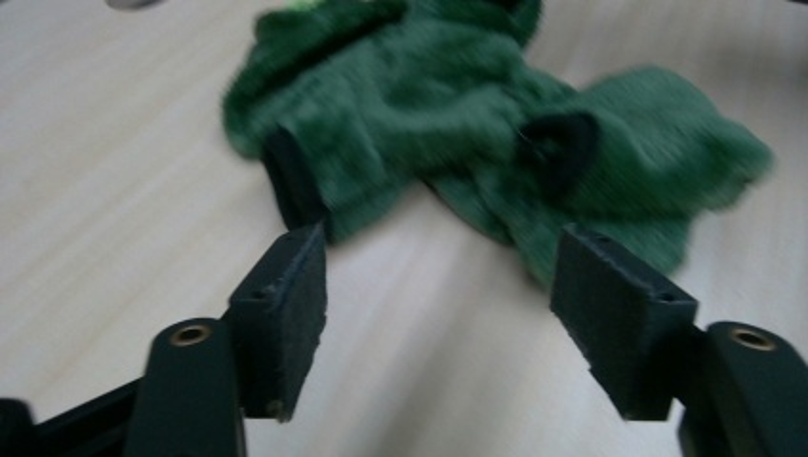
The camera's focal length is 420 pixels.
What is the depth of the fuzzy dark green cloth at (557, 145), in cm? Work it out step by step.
Actual span ≈ 23.1 cm
Endpoints: (234, 79), (748, 185)
Span in pixels = √((748 - 234)² + (185 - 79)²) = 525 px
Depth = focal length · actual span / span in pixels = 420 · 23.1 / 525 = 18.5 cm
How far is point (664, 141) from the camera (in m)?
0.151
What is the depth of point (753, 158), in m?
0.142
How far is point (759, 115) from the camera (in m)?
0.231
